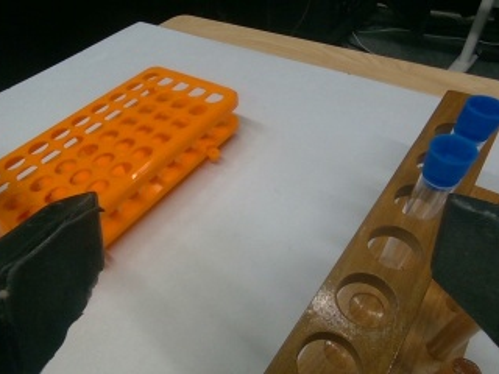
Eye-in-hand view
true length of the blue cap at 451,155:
2cm
